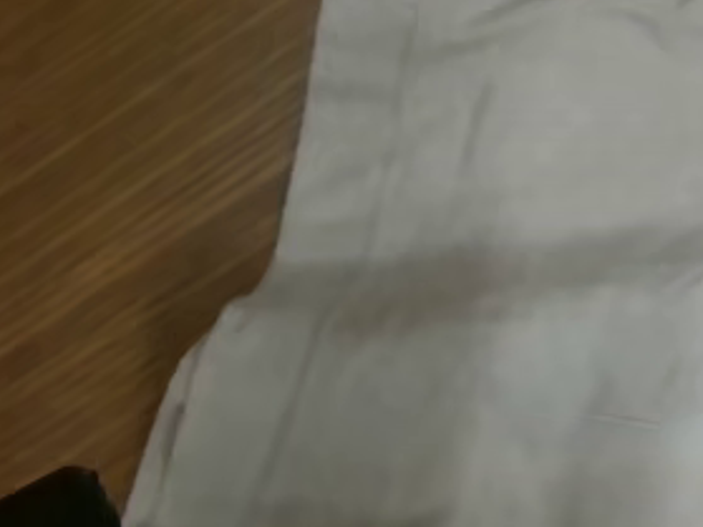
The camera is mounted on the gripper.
**Question:** What distance is there between pixel (147, 422) and pixel (618, 296) (centimeters)? Round it. Return JSON.
**Answer:** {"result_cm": 15}

**Question:** What distance is there between pixel (238, 187) and pixel (311, 286) (centimeters)? Round it. Return JSON.
**Answer:** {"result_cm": 4}

**Question:** What distance is there between pixel (89, 492) and pixel (555, 187) (centimeters)? Round it. Return JSON.
**Answer:** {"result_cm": 18}

**Question:** Work out how far pixel (147, 422) is from the camera's viewpoint. Give it in centimeters. Round it. Return JSON.
**Answer:** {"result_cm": 27}

**Question:** Are the camera and pixel (89, 492) separated by more than 4.4 cm? Return JSON.
**Answer:** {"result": true}

**Question:** Please tell me the depth of pixel (238, 187) as seen from the camera. Give it in centimeters. Round it. Return JSON.
**Answer:** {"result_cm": 26}

**Question:** What is the depth value of pixel (555, 187) (centimeters)? Round it. Return JSON.
**Answer:** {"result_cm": 25}

**Question:** What distance separates pixel (618, 296) from the camera (centimeters)? Round it. Return JSON.
**Answer:** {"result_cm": 25}

